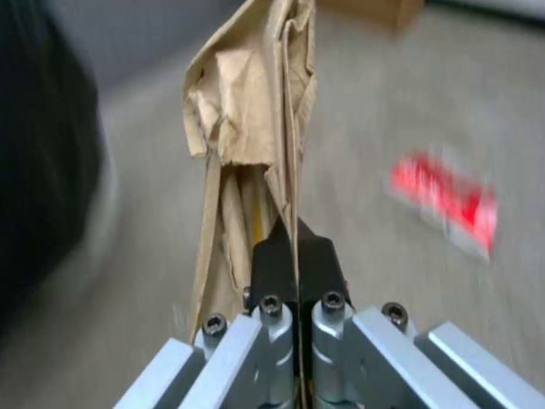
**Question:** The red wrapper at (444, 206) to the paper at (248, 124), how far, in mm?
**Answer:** 455 mm.

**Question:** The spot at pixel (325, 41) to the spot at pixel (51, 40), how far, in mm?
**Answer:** 858 mm.

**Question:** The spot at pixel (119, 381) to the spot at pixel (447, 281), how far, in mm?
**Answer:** 427 mm.

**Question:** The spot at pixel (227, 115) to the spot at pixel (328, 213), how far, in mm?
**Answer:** 385 mm.

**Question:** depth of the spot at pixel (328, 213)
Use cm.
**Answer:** 48.6 cm.

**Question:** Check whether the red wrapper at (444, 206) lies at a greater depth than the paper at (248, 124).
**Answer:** Yes.

